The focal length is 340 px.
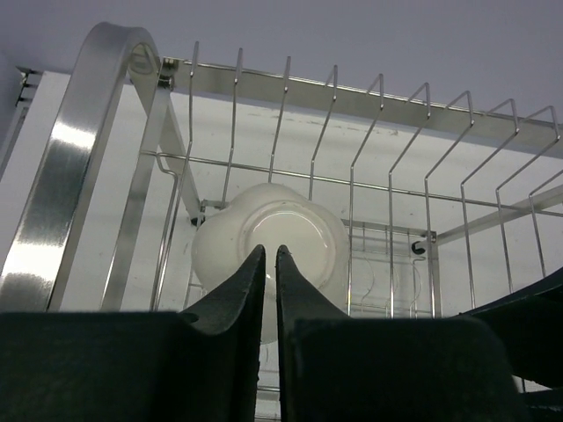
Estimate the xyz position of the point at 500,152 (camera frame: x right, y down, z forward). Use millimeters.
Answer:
(438, -126, 699)

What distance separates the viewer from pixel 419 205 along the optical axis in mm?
635

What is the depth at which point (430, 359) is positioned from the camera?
34 mm

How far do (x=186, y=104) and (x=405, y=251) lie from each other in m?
0.476

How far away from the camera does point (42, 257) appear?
0.127 metres

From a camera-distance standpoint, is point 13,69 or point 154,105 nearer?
point 154,105

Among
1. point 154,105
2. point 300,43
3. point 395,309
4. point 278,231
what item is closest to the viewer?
point 278,231

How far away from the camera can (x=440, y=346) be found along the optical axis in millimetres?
34

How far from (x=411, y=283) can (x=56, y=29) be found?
682 mm

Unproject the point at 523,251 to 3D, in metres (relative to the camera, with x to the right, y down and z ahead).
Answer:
(0.442, 0.071, 0.634)

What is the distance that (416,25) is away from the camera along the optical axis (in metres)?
0.453

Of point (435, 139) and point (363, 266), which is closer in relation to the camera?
point (363, 266)

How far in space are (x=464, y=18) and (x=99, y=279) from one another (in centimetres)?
62.5

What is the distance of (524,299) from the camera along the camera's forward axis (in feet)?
0.565

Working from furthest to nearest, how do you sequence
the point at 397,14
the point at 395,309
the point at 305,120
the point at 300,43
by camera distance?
the point at 305,120 > the point at 395,309 > the point at 300,43 > the point at 397,14

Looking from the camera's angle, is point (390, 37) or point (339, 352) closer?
point (339, 352)

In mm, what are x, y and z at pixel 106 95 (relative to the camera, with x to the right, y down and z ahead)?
(-80, -53, 151)

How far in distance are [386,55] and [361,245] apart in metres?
0.302

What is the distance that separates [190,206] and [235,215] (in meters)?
0.314

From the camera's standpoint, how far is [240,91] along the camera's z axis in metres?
0.232

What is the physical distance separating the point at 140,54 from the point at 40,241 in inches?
4.80

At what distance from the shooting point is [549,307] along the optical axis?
0.167 m

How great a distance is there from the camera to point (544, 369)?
0.570 ft
